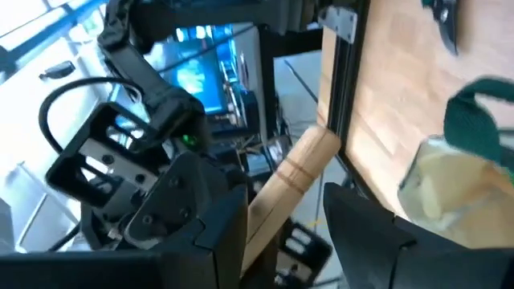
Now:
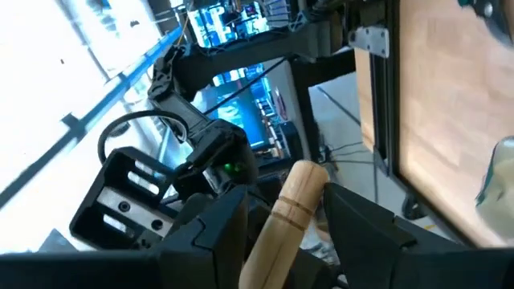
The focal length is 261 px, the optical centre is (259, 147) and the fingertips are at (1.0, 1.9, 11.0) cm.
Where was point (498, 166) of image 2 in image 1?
[420, 160]
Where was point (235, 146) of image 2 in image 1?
[192, 119]
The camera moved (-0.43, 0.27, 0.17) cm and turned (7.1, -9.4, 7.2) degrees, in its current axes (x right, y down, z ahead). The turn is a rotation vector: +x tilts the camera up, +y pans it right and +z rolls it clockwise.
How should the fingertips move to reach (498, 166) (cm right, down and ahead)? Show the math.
Same point in image 1: (420, 160)
Lens distortion: small
Without the rotation = (420, 160) rotated by (-7.1, 9.4, -7.2) degrees = (491, 170)
Shift in x = 491 - 498 = -7 px, too small to triangulate
Depth by eye ≈ 18.9 cm
Right of the camera ≈ 17.6 cm
Down from the camera ≈ 1.4 cm
From the fingertips = (right, down, depth) - fingertips = (17.6, 1.4, 18.9) - (1.0, 1.9, 11.0) = (16.6, -0.5, 7.9) cm
Between the fingers? no
